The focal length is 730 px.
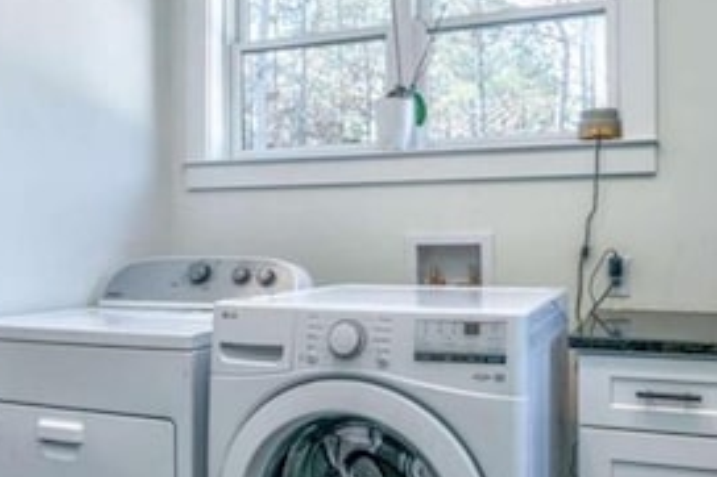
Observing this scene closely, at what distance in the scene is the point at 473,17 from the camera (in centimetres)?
245

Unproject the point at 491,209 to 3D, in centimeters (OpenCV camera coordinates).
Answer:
(42, -9, 229)

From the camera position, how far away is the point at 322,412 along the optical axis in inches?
58.7

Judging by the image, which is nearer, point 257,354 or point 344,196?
point 257,354

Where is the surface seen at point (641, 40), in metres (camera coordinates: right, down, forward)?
(0.84, -0.58, 2.12)

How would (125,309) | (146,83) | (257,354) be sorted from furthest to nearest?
1. (146,83)
2. (125,309)
3. (257,354)

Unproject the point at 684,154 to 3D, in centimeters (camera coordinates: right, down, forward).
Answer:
(95, -24, 209)

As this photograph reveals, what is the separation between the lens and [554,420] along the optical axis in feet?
5.56

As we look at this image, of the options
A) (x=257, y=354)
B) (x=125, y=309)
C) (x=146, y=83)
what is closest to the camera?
(x=257, y=354)

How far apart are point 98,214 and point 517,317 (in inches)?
63.4

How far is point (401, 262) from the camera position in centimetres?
241

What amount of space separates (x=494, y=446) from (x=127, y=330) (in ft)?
2.98

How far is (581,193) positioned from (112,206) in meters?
1.55

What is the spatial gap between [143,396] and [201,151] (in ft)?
4.14

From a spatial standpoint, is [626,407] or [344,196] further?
[344,196]

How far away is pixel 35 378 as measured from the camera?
182cm

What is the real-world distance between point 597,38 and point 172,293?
159 centimetres

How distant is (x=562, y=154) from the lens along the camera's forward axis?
2189 mm

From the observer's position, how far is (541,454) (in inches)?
59.5

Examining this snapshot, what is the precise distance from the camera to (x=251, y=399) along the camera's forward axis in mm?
1571

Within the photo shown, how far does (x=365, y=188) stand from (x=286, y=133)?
467mm

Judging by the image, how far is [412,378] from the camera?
1.43 metres
